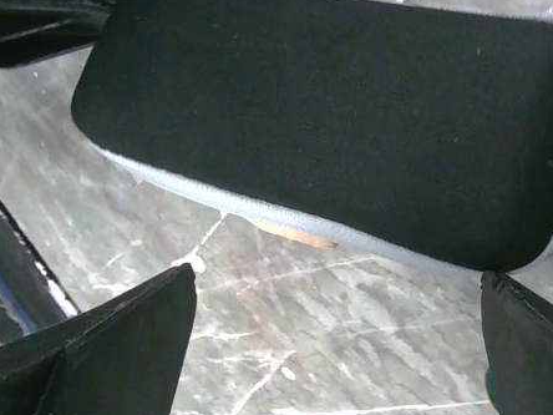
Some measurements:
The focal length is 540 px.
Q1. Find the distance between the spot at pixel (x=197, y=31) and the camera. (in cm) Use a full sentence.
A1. Measured from the camera, the spot at pixel (x=197, y=31) is 19 cm away.

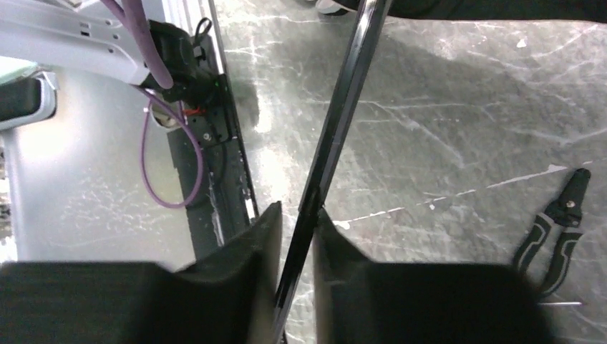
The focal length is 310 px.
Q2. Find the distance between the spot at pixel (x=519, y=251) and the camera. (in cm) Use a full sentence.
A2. Measured from the camera, the spot at pixel (x=519, y=251) is 41 cm away.

